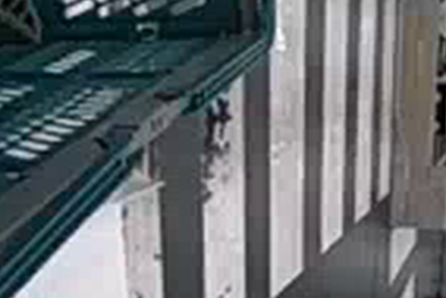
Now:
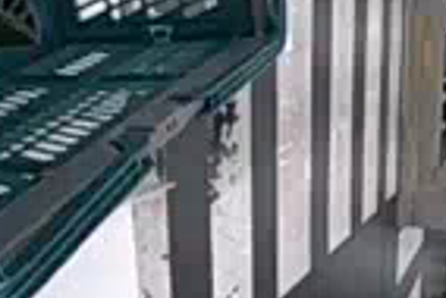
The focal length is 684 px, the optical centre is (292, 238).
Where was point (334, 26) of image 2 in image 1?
[327, 26]
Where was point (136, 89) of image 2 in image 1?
[122, 86]
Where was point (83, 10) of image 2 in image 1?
[70, 8]
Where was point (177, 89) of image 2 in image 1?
[163, 86]
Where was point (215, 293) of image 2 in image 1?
[207, 293]
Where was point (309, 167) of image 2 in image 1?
[302, 167]
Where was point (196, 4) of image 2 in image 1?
[184, 2]
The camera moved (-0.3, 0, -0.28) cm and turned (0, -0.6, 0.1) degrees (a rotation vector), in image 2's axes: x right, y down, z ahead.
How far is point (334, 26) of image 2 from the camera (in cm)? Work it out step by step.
Match in image 1: (327, 26)
Lens distortion: small
With the camera's turn undone = (327, 26) rotated by (0, 0.6, -0.1) degrees = (334, 26)
Shift in x = 334 - 334 = 0 px, too small to triangulate
Depth ≈ 390.9 cm
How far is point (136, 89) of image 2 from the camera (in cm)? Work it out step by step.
Match in image 1: (122, 86)
Lens distortion: small
With the camera's turn undone = (122, 86) rotated by (0, 0.6, -0.1) degrees = (129, 87)
Shift in x = 129 - 136 = -7 px, too small to triangulate
Depth ≈ 35.5 cm
